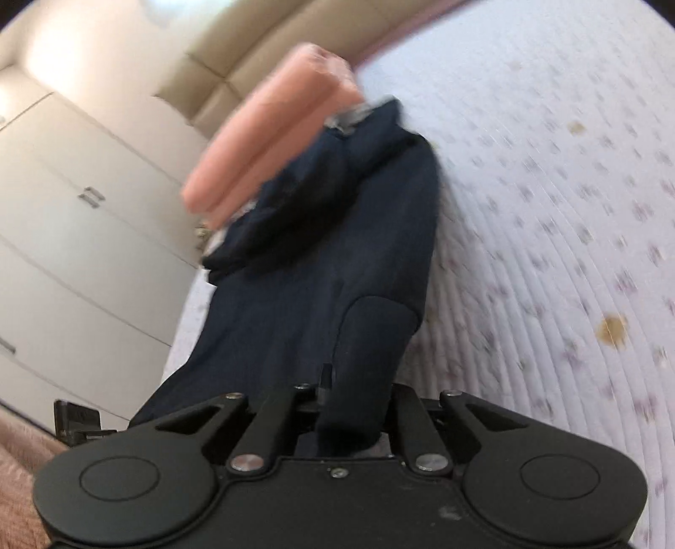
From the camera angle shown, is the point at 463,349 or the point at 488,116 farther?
the point at 488,116

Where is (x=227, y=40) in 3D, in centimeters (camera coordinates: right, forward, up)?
(-47.1, 90.9, 103.9)

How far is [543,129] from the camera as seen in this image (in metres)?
0.261

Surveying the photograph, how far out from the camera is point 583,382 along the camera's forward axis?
15.0 cm

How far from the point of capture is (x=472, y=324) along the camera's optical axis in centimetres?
23.2

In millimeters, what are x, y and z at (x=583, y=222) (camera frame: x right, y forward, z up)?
(200, 197, 58)

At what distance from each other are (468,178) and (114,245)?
1.571m

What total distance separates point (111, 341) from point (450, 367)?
1.402 meters

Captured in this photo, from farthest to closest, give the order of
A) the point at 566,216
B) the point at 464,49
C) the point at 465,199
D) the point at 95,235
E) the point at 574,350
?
1. the point at 95,235
2. the point at 464,49
3. the point at 465,199
4. the point at 566,216
5. the point at 574,350

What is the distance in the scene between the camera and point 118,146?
139.1 centimetres

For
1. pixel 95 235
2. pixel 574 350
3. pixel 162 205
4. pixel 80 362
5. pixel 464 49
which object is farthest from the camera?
pixel 162 205

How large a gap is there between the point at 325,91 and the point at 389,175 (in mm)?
397

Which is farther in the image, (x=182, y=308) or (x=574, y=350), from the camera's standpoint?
(x=182, y=308)

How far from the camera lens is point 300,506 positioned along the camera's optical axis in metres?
0.044

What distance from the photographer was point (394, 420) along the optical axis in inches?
3.08

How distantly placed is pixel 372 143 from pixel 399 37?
30.64 inches

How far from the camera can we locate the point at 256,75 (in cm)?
102.0

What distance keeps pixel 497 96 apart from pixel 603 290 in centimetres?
32.7

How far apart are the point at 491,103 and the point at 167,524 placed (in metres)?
0.492

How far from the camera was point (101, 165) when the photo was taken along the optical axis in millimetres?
1269

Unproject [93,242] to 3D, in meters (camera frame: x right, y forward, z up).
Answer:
(-1.197, 1.141, 0.243)

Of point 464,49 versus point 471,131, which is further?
point 464,49

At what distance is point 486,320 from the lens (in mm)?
226
